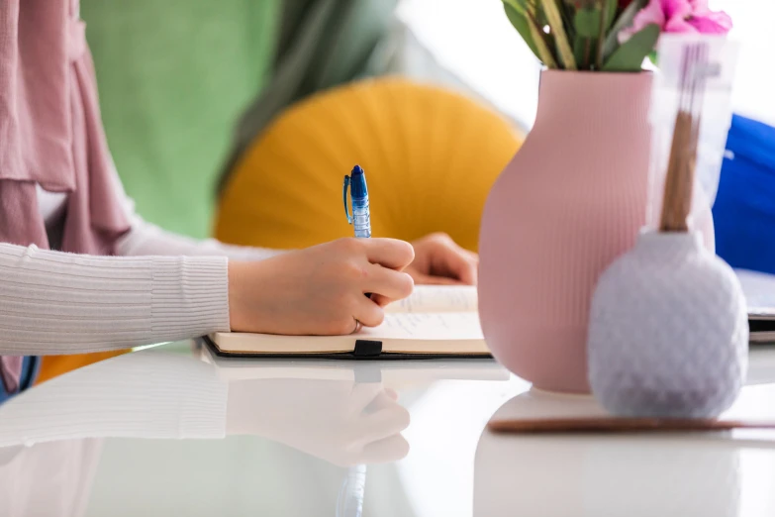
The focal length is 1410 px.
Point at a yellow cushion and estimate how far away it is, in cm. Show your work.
Pixel: (393, 153)
Edges: (224, 194), (518, 138)
Span in the image = √((518 − 224)² + (194 − 138)²) = 299 px
Real span ≈ 45.7 cm
Distance from the camera = focal length × real span / span in the image = 1410 × 45.7 / 299 = 215.5 cm
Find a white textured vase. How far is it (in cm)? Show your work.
Pixel: (667, 331)
Edges: (661, 416), (675, 234)
Span in the image = √((675 − 661)² + (416 − 234)²) = 183 px
Real span ≈ 10.9 cm
Distance from the camera = focal length × real span / span in the image = 1410 × 10.9 / 183 = 84.0 cm
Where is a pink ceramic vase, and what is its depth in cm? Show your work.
Pixel: (565, 222)
Edges: (521, 376), (610, 73)
Span in the image = √((610 − 521)² + (376 − 73)²) = 316 px
Real span ≈ 20.6 cm
Distance from the camera = focal length × real span / span in the image = 1410 × 20.6 / 316 = 91.9 cm
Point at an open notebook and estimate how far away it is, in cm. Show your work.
Pixel: (354, 369)
Edges: (197, 355), (509, 375)
Span in the image = √((509 − 197)² + (375 − 355)²) = 313 px
Real span ≈ 23.7 cm
Distance from the camera = focal length × real span / span in the image = 1410 × 23.7 / 313 = 106.8 cm
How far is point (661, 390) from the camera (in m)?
0.85
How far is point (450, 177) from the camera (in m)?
2.11
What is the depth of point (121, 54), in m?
2.67
